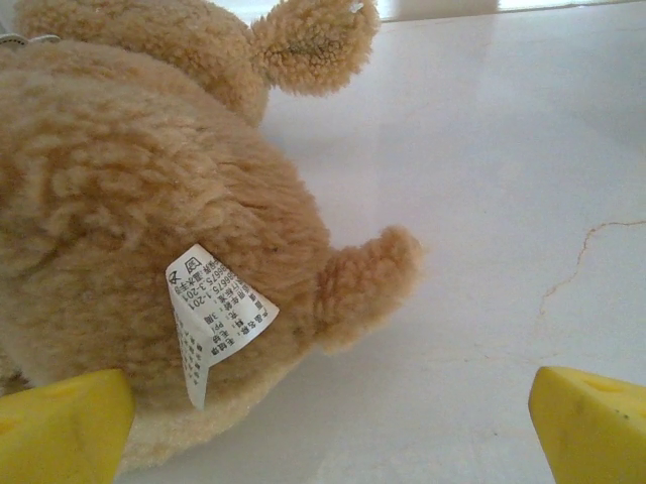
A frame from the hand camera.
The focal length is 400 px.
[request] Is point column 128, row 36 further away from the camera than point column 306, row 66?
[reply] No.
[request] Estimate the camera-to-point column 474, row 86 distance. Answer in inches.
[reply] 11.9 in.
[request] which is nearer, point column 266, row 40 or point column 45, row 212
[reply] Point column 45, row 212.
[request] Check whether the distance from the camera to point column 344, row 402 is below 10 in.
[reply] Yes.
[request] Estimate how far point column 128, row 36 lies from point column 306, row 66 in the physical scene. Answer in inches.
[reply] 3.3 in.
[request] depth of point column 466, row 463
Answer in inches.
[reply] 5.3 in.
